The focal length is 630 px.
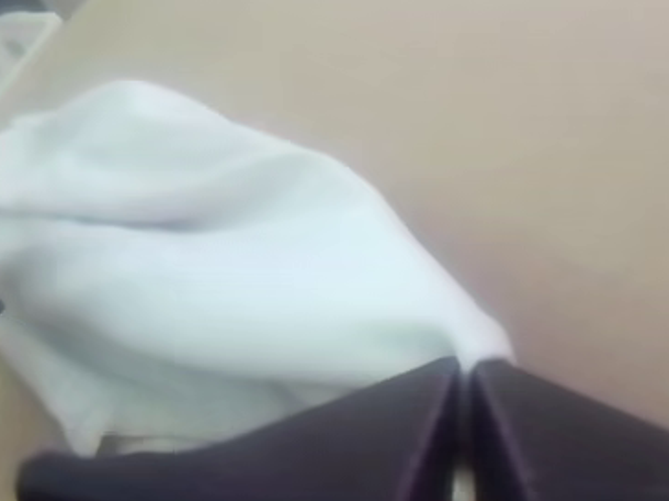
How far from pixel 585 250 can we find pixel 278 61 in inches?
10.97

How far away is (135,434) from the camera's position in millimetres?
295

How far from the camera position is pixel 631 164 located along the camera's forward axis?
281 millimetres

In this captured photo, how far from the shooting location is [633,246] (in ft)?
0.85

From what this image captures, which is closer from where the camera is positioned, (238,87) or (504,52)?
(504,52)

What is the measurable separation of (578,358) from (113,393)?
0.23 meters

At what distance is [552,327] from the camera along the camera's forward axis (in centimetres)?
25.9

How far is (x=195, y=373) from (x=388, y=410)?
21.5 centimetres

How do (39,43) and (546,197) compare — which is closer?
(546,197)

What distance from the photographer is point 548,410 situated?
0.07 metres

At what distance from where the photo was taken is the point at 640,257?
0.26 metres

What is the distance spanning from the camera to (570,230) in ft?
0.92

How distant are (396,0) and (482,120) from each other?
0.15 meters

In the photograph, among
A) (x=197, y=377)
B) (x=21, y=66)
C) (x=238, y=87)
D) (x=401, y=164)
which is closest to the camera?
(x=197, y=377)

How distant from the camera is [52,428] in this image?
0.35 metres

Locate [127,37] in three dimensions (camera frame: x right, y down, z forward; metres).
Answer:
(-0.221, -0.211, 0.602)

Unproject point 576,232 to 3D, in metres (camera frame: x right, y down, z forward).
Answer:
(0.111, -0.008, 0.277)

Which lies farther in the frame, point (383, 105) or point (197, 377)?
point (383, 105)

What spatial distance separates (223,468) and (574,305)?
0.774 ft

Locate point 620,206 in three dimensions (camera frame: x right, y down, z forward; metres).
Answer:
(0.133, -0.020, 0.273)

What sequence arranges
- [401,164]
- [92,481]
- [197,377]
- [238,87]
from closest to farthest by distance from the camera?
[92,481] → [197,377] → [401,164] → [238,87]

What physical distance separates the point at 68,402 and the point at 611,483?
0.33 meters

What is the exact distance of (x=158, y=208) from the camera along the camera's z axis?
13.05 inches
